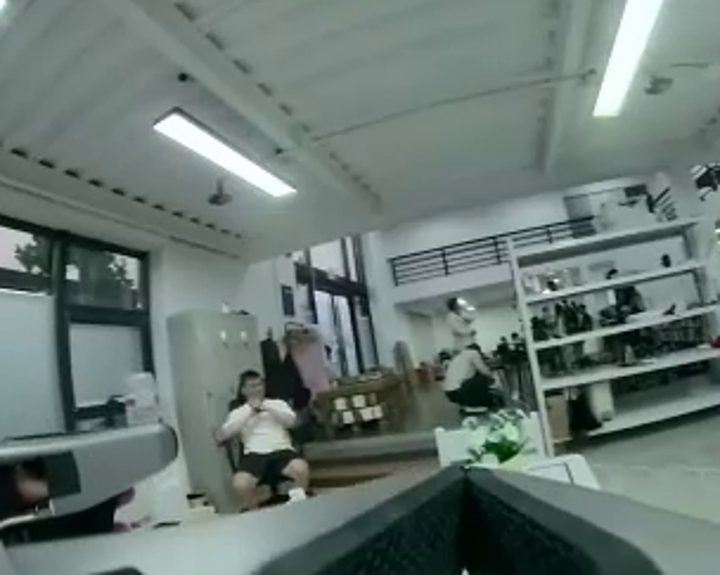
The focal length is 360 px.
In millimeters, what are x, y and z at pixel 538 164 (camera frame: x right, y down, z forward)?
(1809, -1334, 3311)

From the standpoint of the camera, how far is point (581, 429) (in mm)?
2517

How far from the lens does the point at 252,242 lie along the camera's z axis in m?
4.700

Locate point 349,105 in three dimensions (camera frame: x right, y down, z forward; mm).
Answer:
(-122, -1276, 2431)

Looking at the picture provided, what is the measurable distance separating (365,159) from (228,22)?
1.723 metres

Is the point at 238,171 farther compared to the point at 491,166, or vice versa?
the point at 491,166

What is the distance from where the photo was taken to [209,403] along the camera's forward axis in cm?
320.3

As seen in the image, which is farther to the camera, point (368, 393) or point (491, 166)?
point (368, 393)

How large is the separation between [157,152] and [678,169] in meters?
4.879

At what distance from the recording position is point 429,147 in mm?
3052

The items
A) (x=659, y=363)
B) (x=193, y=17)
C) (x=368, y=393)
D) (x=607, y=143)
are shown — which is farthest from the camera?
(x=368, y=393)

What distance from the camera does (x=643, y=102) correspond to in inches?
87.65

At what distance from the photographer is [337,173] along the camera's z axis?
10.378 ft

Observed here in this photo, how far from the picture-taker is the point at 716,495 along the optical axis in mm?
1092

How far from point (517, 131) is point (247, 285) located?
12.007 feet

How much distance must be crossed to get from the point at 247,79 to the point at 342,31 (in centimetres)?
63.8

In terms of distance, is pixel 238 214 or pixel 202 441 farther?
pixel 238 214

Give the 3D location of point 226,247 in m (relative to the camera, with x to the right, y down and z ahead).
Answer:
(-1.610, -0.476, 4.391)

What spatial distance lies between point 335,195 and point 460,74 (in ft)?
6.439

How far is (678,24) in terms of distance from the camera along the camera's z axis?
4.508 feet

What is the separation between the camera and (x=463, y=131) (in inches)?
110.05

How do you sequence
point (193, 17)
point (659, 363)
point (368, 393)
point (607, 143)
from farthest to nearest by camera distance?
point (368, 393), point (607, 143), point (659, 363), point (193, 17)

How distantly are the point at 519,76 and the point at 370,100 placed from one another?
1061 millimetres
